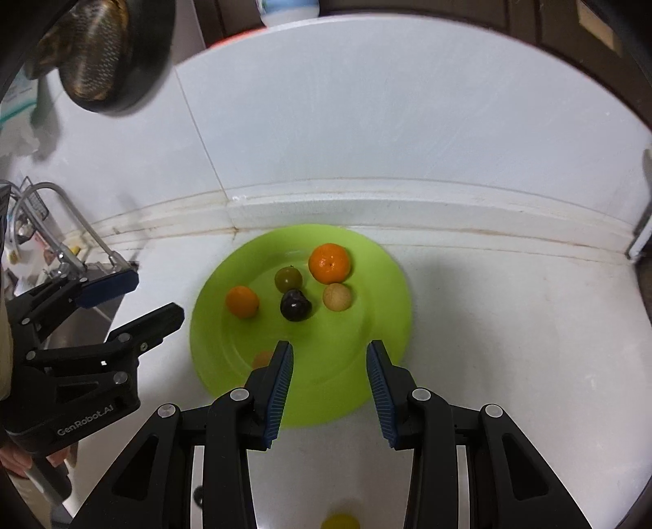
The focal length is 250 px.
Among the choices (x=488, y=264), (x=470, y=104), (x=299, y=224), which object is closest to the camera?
(x=470, y=104)

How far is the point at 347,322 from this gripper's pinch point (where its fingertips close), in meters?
0.098

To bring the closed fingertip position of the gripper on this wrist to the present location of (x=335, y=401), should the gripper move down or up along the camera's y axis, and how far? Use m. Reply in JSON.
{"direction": "down", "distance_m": 0.056}

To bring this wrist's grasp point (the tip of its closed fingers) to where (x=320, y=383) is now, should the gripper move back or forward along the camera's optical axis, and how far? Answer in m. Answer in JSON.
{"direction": "forward", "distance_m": 0.063}

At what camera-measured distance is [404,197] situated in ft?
0.868

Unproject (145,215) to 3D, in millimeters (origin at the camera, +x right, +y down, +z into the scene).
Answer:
(-318, -112, 338)

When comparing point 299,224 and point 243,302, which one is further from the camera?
point 299,224

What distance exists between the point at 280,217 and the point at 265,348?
0.168 metres

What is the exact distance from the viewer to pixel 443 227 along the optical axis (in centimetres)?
28.1

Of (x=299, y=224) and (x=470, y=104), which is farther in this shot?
(x=299, y=224)

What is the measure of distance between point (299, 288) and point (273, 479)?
0.587 feet

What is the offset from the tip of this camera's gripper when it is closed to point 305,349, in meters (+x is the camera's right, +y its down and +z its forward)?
(-0.022, 0.025, 0.087)

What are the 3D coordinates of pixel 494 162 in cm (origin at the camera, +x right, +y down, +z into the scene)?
(18.0, -12.9, 21.0)

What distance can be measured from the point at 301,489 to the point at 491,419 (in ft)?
0.558

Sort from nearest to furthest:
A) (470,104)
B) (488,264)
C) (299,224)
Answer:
1. (470,104)
2. (488,264)
3. (299,224)

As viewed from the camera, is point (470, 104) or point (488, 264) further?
point (488, 264)

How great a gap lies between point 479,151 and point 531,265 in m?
0.153

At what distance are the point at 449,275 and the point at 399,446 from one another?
22.2 cm

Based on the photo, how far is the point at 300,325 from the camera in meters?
0.231

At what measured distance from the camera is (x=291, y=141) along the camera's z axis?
23.5 centimetres

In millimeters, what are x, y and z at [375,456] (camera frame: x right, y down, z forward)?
(36, 137, 158)

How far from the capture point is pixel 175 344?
0.239 m

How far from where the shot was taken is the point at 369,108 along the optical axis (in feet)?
0.640

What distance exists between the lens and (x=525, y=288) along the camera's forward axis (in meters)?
0.221

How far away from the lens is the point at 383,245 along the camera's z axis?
282mm

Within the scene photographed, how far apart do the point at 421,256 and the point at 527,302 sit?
0.449ft

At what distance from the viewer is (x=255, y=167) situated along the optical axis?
10.47 inches
